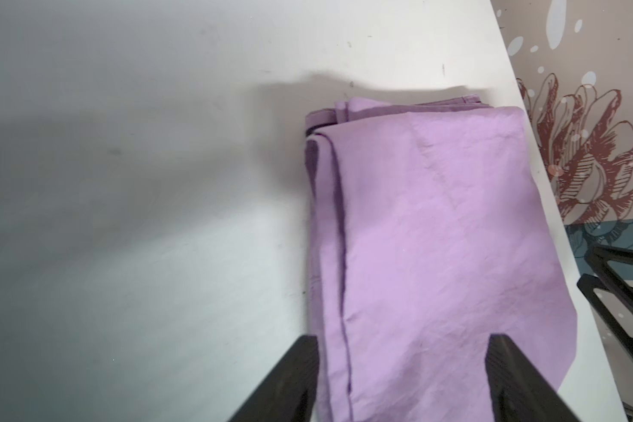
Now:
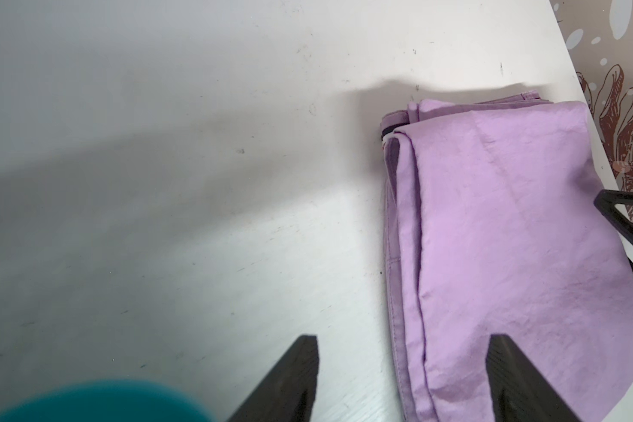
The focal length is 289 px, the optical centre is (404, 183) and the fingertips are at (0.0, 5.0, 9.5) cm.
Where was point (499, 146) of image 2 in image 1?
[437, 150]
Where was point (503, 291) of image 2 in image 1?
[439, 303]
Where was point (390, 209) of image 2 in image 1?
[313, 221]
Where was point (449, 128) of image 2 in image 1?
[380, 130]
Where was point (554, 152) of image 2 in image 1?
[493, 158]
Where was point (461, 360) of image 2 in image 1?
[393, 384]
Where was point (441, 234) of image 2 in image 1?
[370, 248]
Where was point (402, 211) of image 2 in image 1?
[322, 224]
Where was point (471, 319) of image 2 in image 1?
[405, 336]
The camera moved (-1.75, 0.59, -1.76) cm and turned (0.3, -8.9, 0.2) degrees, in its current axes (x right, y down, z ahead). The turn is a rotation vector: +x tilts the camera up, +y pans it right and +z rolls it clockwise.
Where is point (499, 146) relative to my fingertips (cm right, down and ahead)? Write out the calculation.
Match in image 1: (437, 150)
Lens distortion: small
Without the rotation = (437, 150) rotated by (-0.3, 8.9, -0.2) degrees = (484, 150)
Shift in x = 484 − 499 = -15 px
Pixels from centre = 484 − 404 = 80 px
Depth = (focal length × move right − pixels from centre × move ahead) ÷ shift = (289 × (-1.75) − 80 × (-1.76)) ÷ (-15) = (-505.75 − (-140.8)) ÷ (-15) = -364.95 ÷ (-15) = 24.3 cm
Right of the camera ≈ 8.0 cm
Down from the camera ≈ -2.9 cm
Offset = (right, down, depth) − fingertips = (8.0, -2.9, 24.3) − (0.0, 5.0, 9.5) = (8.0, -7.9, 14.8) cm
Would closing now pinch that exact spot? no
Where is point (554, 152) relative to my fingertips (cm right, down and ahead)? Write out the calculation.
Match in image 1: (493, 158)
Lens distortion: small
Without the rotation = (493, 158) rotated by (-0.3, 8.9, -0.2) degrees = (545, 158)
Shift in x = 545 − 554 = -9 px, too small to triangulate
Estimated depth ≈ 26.3 cm
Right of the camera ≈ 13.6 cm
Down from the camera ≈ -2.6 cm
Offset = (right, down, depth) − fingertips = (13.6, -2.6, 26.3) − (0.0, 5.0, 9.5) = (13.6, -7.6, 16.8) cm
Would closing now pinch that exact spot? no
